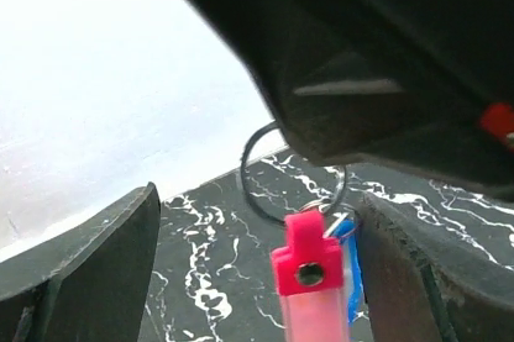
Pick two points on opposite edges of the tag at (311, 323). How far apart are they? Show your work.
Physical span ≈ 1.7 cm
Endpoints: (285, 326), (346, 321)
Apparent span = sqrt((346 - 285)^2 + (326 - 321)^2) = 61 px
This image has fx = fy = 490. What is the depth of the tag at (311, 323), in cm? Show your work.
Depth = focal length * physical span / apparent span = 490 * 1.7 / 61 = 13.7 cm
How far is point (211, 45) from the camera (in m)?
0.570
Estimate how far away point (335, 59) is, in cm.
8.5
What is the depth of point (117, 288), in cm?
11.0
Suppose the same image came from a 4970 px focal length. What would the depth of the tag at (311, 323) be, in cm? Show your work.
Depth = focal length * physical span / apparent span = 4970 * 1.7 / 61 = 138.5 cm
